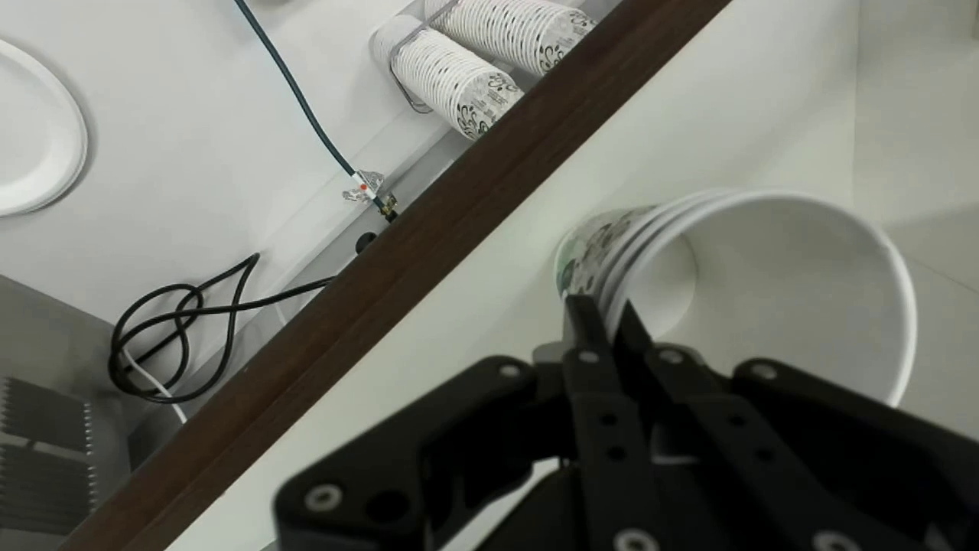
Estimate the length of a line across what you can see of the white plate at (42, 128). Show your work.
Real size ≈ 17.6 cm
Edge pixels: (43, 66), (43, 206)
Size in pixels = 206 − 66 = 140 px
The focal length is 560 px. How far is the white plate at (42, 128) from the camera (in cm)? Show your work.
Depth = focal length × real size / size in pixels = 560 × 17.6 / 140 = 70.4 cm
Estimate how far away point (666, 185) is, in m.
0.311
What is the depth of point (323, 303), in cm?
29.1
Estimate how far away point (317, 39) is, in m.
0.812
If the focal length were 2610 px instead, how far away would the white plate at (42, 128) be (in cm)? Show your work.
Depth = focal length × real size / size in pixels = 2610 × 17.6 / 140 = 328.1 cm
